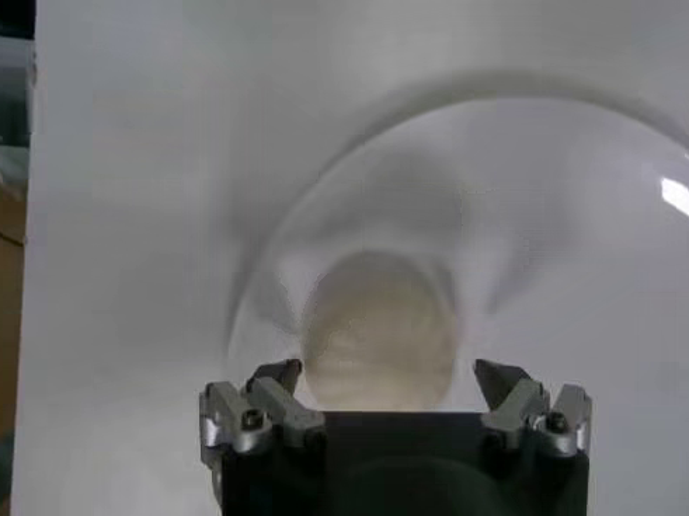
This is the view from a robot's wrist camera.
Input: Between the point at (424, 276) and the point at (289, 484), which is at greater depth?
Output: The point at (424, 276)
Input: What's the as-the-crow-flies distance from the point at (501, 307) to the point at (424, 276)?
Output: ~1.9 inches
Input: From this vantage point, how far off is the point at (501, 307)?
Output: ~10.2 inches
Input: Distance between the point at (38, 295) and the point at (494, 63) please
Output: ~11.1 inches
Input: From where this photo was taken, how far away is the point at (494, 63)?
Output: ~10.0 inches
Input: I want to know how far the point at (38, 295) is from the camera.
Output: ~10.1 inches
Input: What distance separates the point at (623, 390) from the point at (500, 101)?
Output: ~7.2 inches
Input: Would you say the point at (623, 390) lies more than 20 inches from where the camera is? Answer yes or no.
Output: No
